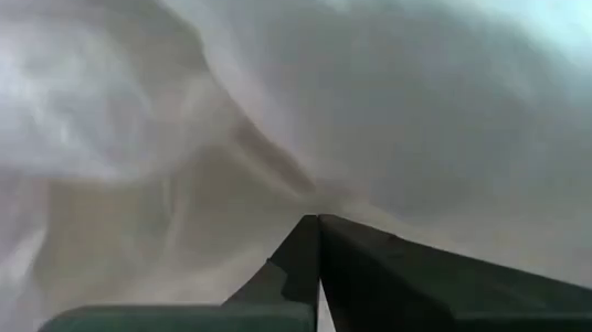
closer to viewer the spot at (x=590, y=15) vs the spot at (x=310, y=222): spot at (x=310, y=222)
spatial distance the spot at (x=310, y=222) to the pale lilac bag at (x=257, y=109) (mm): 70
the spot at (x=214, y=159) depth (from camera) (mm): 152
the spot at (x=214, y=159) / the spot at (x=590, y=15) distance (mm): 189
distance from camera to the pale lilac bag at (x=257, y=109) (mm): 153
